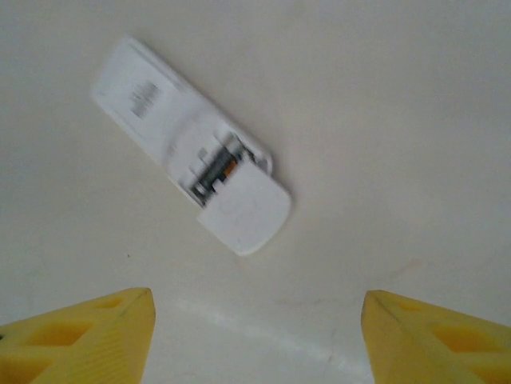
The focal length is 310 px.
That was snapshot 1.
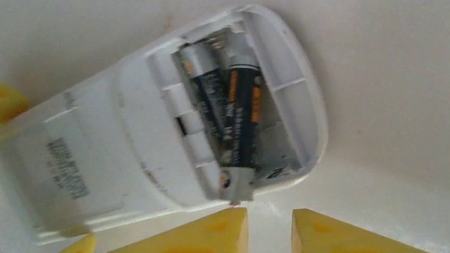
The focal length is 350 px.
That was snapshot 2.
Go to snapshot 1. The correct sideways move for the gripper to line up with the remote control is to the left.
